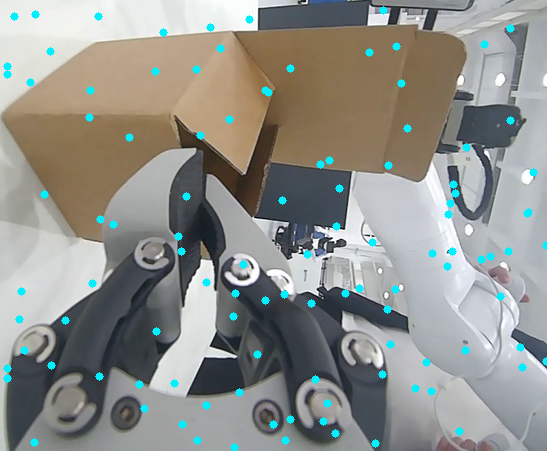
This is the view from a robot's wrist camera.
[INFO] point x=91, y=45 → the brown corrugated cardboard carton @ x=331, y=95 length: 129 mm
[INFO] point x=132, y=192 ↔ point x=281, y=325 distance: 55 mm
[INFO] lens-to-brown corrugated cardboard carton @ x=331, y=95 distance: 165 mm
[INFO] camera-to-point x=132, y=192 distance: 93 mm
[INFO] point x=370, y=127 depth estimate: 175 mm
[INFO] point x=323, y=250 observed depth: 7297 mm
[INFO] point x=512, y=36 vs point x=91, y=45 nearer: Point x=91, y=45
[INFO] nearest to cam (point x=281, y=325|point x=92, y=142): Point x=281, y=325
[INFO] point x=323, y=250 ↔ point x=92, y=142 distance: 7276 mm
